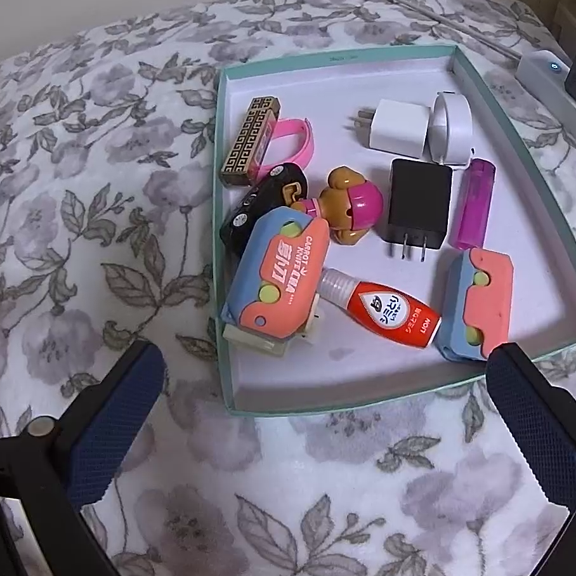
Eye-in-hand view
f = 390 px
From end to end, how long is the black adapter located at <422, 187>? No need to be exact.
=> 6 cm
